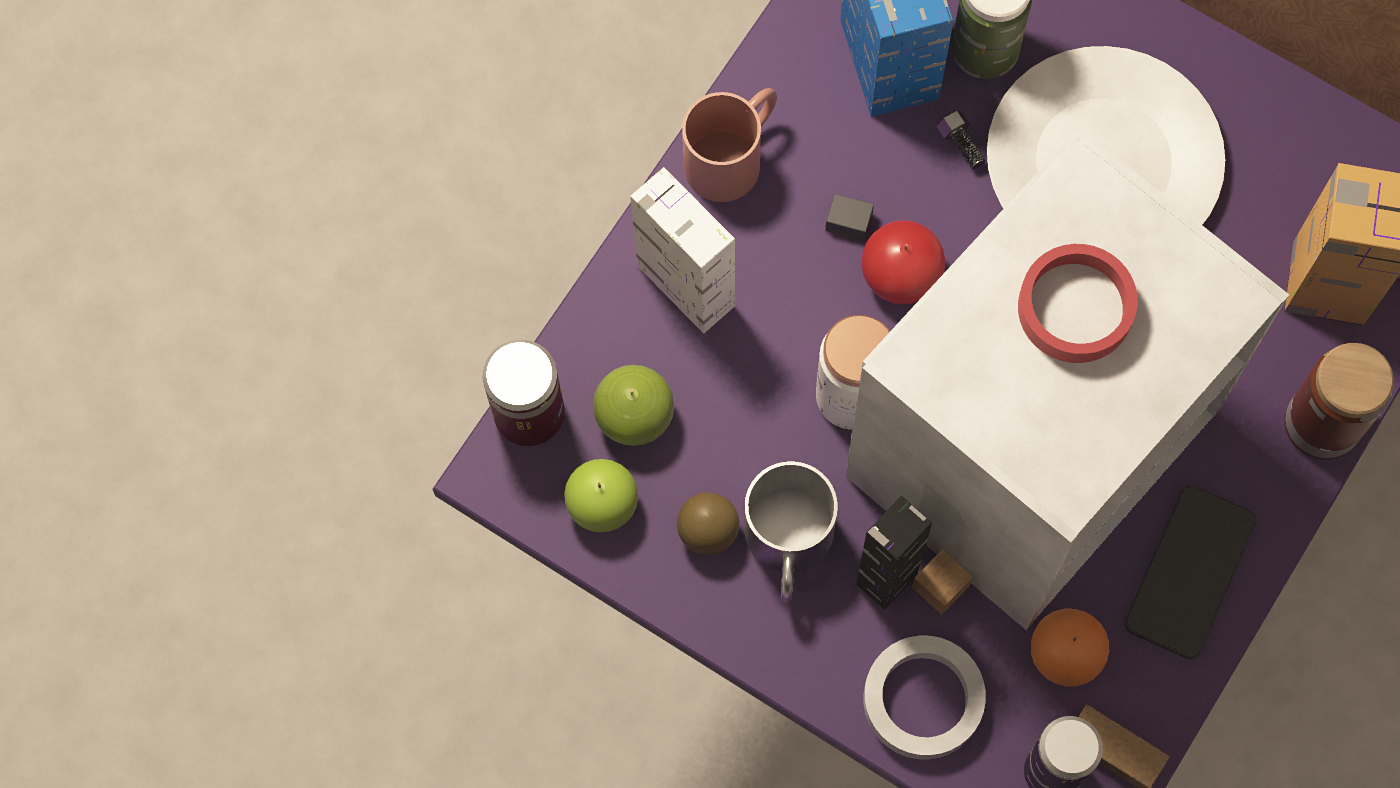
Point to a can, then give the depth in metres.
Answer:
(1064, 754), 2.218 metres

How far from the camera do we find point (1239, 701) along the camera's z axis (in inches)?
126.58

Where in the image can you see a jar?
(1339, 401)

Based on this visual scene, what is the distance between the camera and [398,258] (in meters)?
3.40

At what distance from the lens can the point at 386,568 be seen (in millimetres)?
3277

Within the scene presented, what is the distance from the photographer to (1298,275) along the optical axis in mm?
2423

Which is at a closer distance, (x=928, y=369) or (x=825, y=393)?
(x=928, y=369)

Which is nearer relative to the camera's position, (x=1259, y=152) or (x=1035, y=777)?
(x=1035, y=777)

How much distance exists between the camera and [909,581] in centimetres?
238.8

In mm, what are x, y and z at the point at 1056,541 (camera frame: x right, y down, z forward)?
(283, 117, 2099)

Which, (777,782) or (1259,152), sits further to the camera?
(777,782)

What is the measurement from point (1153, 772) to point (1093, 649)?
0.12 meters

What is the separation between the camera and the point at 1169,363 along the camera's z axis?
211.6cm

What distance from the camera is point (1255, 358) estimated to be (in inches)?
96.83

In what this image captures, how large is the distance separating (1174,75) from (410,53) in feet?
4.19

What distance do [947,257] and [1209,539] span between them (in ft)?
1.18

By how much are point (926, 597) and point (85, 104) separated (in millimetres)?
1583

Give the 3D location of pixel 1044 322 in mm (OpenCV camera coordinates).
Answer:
(277, -58, 2127)

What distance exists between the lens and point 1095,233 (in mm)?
2149
